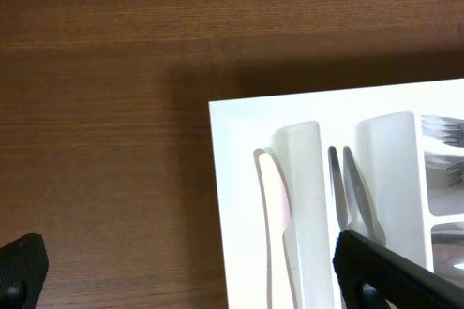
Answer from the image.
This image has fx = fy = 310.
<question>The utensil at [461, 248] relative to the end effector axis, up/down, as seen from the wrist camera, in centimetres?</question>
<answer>Down: 15.1cm.</answer>
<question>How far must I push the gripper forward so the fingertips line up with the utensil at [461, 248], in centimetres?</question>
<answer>14.7cm.</answer>
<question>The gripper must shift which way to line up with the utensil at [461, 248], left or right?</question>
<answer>Right.</answer>
